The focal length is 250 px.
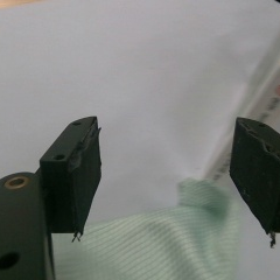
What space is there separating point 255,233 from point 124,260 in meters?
0.106

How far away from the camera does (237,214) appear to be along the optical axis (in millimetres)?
206

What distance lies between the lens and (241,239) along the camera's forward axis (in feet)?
0.636

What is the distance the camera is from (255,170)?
0.290 ft

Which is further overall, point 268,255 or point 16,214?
point 268,255

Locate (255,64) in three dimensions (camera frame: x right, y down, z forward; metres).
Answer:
(0.162, -0.105, 0.346)

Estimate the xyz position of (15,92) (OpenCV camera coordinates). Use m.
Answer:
(-0.123, -0.047, 0.256)

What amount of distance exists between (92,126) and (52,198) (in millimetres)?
31

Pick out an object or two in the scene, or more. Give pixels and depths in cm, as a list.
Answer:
- cloth (160, 245): 18.5 cm

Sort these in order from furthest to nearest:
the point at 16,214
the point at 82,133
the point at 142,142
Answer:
1. the point at 142,142
2. the point at 82,133
3. the point at 16,214

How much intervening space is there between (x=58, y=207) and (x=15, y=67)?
24.7cm

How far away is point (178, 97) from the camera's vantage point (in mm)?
283

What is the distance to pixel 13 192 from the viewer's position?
71 millimetres

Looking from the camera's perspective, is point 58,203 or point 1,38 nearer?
point 58,203

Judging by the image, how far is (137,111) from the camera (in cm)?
26.2

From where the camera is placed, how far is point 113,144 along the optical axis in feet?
0.767

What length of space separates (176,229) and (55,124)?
0.143 m

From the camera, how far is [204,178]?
22.0 cm
